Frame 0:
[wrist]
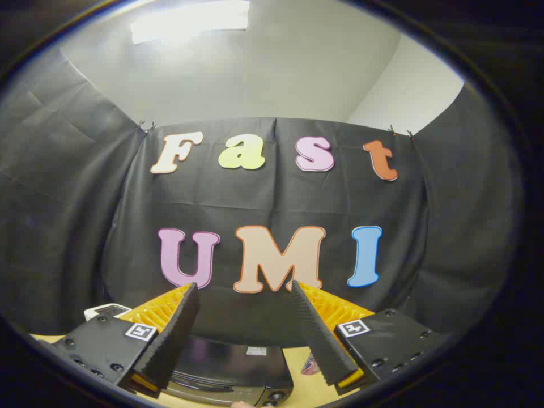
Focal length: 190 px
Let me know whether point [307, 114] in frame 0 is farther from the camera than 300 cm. nope
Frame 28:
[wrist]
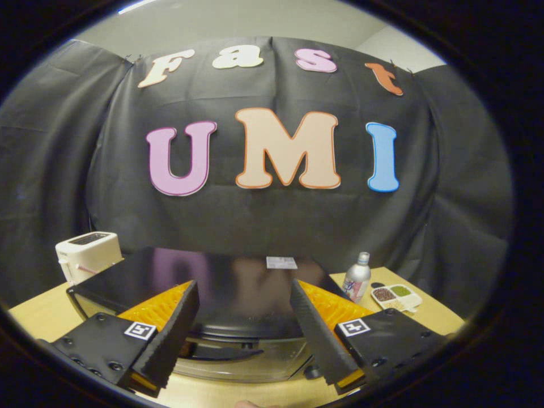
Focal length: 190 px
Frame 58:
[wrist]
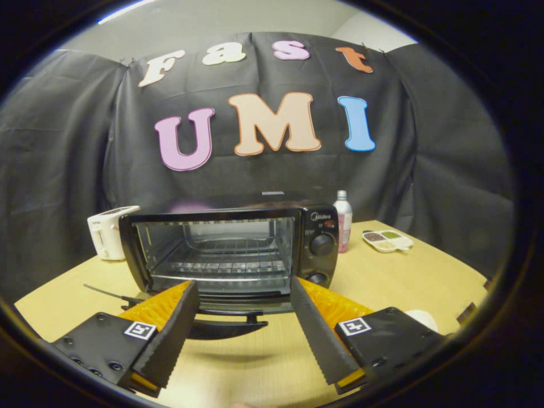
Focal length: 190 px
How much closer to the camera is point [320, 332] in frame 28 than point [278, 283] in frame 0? 58 cm
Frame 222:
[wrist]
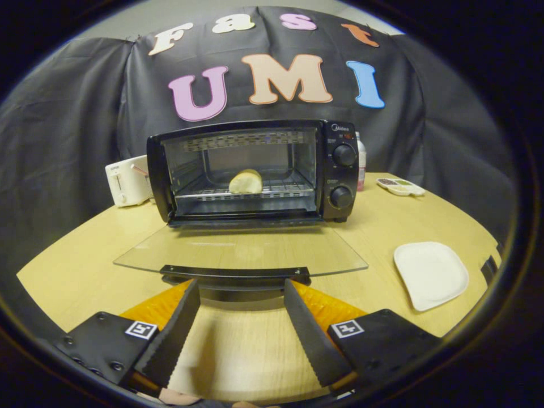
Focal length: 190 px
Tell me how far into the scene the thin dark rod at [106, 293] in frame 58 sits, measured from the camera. ~24 cm
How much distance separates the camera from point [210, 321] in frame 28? ~13 cm
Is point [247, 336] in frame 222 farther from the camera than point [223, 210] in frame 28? nope
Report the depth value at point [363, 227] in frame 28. ~64 cm
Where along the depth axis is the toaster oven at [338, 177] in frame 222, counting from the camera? ~28 cm
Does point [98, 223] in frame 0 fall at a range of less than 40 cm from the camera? nope
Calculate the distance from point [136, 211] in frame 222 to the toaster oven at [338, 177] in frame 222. ~50 cm
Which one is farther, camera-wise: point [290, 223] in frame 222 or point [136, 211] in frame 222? point [136, 211] in frame 222
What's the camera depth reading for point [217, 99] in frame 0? ~187 cm
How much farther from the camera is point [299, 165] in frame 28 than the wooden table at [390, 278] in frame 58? 25 cm
